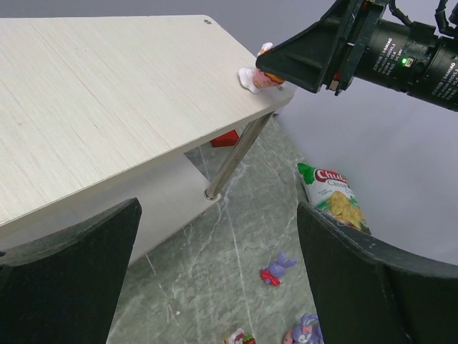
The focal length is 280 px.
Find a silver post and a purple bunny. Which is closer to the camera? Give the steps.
Silver post: at (253, 129), depth ≈ 44.5 cm
Purple bunny: at (270, 275), depth ≈ 58.2 cm
Comparison: 44.5 < 58.2
Closer: silver post
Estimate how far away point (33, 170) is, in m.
0.185
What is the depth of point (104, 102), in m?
0.246
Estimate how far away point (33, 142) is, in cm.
19.6
